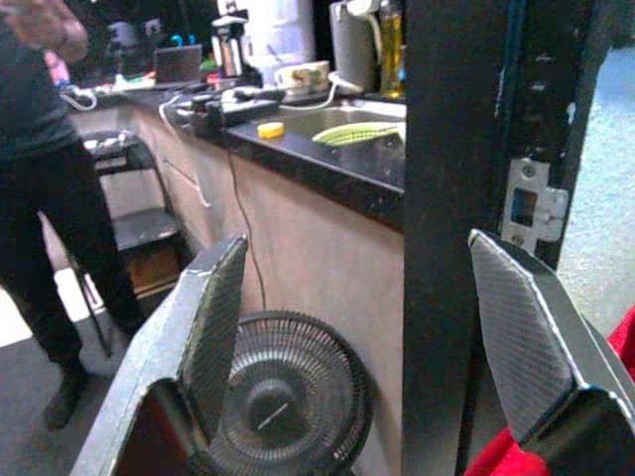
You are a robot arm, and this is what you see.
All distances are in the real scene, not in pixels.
How much is the distance from the spot at (460, 94) to the spot at (48, 206)?
=> 106 cm
Are the camera and the spot at (444, 451) separated by more than 26 cm? (Y/N)
=> Y
From the camera, how far is the spot at (460, 94)?
=> 26 cm
Which is nearer in depth, the spot at (310, 101) or the spot at (367, 364)?
=> the spot at (367, 364)
Can you tell if the spot at (48, 206) is closer to the camera than the spot at (541, 272)? (Y/N)
=> N
Determine the distance from the spot at (439, 48) to the spot at (541, 272).
=> 23 cm
Need depth of the spot at (439, 48) from the camera.
=> 26 cm
